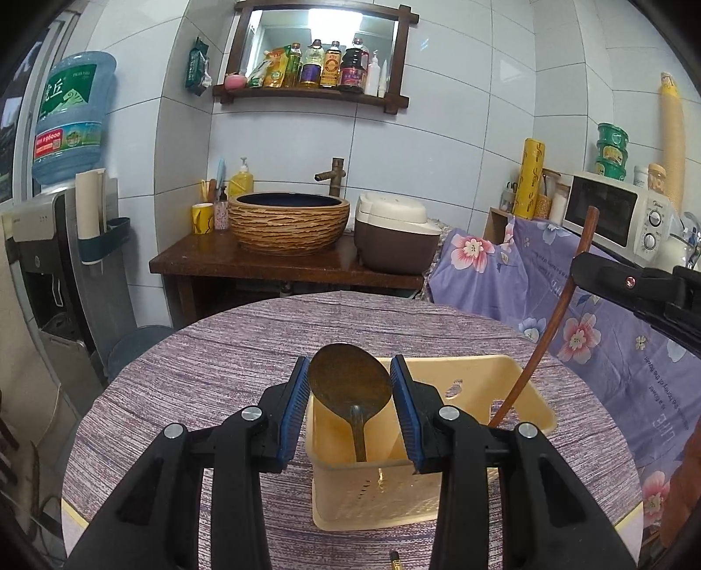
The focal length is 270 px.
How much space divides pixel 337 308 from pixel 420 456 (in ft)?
1.435

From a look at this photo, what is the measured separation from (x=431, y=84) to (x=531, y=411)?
47.63 inches

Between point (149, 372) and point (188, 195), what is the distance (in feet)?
2.501

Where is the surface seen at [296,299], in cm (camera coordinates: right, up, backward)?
(-10.5, -1.0, -51.1)

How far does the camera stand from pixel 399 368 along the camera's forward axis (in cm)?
10.6

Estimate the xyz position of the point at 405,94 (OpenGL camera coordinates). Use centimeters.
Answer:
(22.2, 81.6, -86.0)

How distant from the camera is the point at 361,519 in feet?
0.507

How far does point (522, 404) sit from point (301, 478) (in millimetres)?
202

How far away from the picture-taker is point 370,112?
890mm

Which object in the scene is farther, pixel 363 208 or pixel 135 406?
pixel 363 208

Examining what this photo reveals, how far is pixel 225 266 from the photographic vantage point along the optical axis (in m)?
0.642

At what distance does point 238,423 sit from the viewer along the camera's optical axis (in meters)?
0.070

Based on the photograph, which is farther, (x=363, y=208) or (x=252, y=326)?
(x=363, y=208)

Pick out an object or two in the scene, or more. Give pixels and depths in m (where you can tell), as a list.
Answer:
- table (218, 350): 0.350 m
- basket (482, 376): 0.171 m
- dark spoon (349, 386)

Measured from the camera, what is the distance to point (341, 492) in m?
0.109

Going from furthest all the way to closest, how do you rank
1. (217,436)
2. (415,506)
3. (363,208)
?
1. (363,208)
2. (415,506)
3. (217,436)

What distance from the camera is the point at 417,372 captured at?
0.532ft

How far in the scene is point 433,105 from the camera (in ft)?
2.907
